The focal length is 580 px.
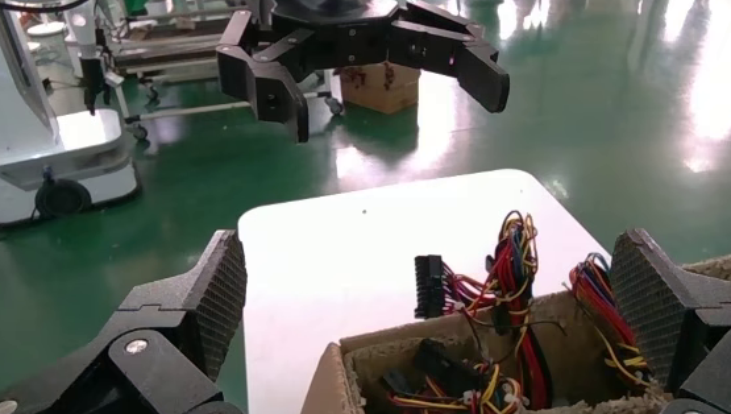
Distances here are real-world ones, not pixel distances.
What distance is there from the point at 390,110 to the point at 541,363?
250.6cm

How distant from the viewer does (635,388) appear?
402 millimetres

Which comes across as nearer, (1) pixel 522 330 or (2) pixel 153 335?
(2) pixel 153 335

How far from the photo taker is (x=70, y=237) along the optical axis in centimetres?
206.2

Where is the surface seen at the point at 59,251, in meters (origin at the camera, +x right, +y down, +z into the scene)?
(-1.043, 0.151, 1.993)

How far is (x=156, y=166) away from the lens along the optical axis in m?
2.47

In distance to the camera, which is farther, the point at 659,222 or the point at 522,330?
the point at 659,222

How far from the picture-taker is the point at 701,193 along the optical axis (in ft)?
7.09

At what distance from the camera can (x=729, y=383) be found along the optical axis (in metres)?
0.09

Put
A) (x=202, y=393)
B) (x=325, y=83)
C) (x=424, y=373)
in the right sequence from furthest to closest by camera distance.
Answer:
(x=325, y=83), (x=424, y=373), (x=202, y=393)

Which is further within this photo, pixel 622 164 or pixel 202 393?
pixel 622 164

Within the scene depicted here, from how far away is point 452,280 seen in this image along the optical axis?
1.449 feet

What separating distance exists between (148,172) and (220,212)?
1.601 ft

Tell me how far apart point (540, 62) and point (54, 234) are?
2664mm

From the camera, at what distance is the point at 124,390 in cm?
9.8

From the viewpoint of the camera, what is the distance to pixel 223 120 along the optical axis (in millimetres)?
2845

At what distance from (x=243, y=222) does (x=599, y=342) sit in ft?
2.18

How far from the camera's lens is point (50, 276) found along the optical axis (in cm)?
188.4

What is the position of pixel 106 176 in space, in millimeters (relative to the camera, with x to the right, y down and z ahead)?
(-952, -113, 2146)

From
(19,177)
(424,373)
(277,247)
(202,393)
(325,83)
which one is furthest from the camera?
(325,83)

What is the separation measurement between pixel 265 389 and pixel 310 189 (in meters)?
1.62

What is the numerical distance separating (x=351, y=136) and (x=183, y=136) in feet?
2.56

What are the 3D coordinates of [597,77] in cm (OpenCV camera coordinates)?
(128.7, -72.0, 314.1)
